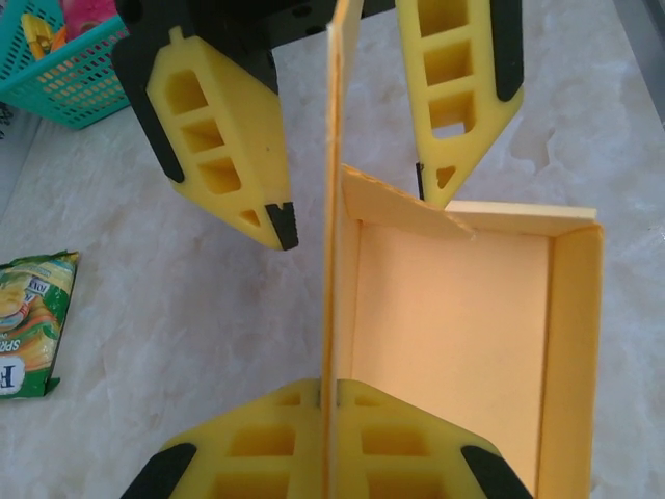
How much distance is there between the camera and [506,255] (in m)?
0.196

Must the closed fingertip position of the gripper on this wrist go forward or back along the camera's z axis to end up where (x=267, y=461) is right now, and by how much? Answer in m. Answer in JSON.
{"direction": "back", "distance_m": 0.035}

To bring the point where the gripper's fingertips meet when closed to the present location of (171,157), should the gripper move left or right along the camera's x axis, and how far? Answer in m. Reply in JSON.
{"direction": "left", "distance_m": 0.043}

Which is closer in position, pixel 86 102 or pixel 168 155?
pixel 168 155

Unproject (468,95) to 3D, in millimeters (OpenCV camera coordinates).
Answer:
(34, -38, 97)

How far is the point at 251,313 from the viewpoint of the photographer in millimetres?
322

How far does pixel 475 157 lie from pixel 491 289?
0.367 ft

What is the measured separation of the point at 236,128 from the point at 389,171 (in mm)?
228

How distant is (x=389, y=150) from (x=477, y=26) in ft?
0.798

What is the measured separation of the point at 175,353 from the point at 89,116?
364 mm

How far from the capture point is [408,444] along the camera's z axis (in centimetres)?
7.0

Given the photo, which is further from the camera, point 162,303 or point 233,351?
point 162,303

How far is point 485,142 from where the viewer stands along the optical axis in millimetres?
100

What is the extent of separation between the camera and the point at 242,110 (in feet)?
0.378

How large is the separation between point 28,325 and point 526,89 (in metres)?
0.481

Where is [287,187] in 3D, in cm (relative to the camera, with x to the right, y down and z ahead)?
(-1.3, -2.2, 13.6)

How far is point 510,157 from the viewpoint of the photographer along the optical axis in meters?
0.284

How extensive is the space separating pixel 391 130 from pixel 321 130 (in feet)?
0.217

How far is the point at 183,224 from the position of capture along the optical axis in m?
0.393

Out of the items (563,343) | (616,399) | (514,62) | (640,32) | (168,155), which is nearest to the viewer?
(514,62)

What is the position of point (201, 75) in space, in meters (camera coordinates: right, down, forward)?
(-0.031, -0.045, 0.102)

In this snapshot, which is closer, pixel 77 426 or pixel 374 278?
pixel 374 278

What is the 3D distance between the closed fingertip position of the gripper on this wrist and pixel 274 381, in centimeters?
21.0

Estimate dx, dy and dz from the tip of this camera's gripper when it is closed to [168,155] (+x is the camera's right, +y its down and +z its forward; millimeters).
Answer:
(-44, -61, 19)

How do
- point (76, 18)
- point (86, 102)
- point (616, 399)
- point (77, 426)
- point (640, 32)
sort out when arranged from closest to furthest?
point (616, 399)
point (640, 32)
point (77, 426)
point (76, 18)
point (86, 102)

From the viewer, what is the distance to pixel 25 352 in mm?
376

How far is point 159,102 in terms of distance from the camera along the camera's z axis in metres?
0.107
